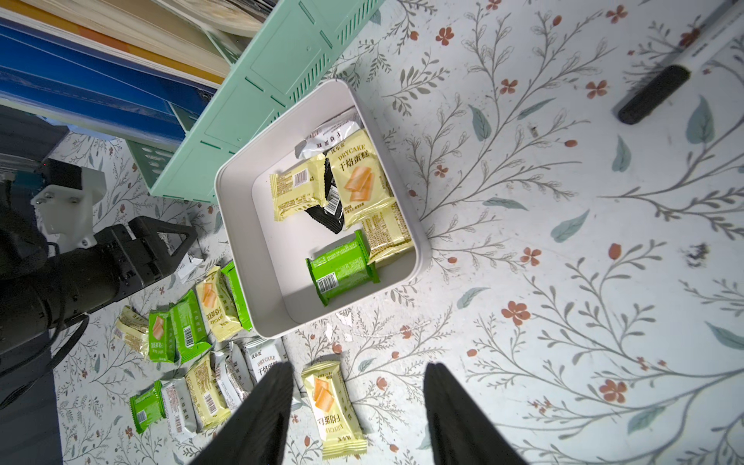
* **the yellow packet at (x=298, y=186) sideways correction:** 7.0 cm left.
* **gripper lateral delta to the green packet at (x=192, y=344):** 23.5 cm left.
* **the yellow packet at (x=298, y=186) offset from the fingertips along pointing direction:** 21.0 cm.
* **sensor-to-green packet at (x=192, y=344) distance:** 36.0 cm.
